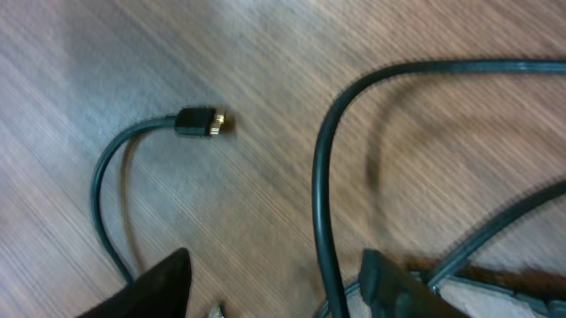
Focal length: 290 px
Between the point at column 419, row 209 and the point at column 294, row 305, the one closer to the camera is the point at column 419, row 209.
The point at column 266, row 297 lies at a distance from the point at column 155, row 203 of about 82 mm.
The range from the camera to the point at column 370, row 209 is 132 mm.
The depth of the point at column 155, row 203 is 166 mm.
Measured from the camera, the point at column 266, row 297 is 154 mm away.
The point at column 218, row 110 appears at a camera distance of 146 mm.
